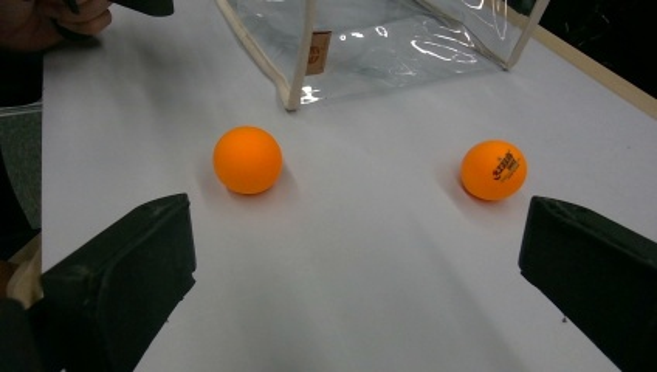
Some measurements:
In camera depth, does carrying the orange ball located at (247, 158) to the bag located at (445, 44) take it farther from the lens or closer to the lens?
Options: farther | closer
farther
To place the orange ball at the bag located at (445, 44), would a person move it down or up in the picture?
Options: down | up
up
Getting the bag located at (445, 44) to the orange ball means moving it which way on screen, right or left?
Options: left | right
left
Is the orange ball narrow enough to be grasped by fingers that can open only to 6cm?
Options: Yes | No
Yes
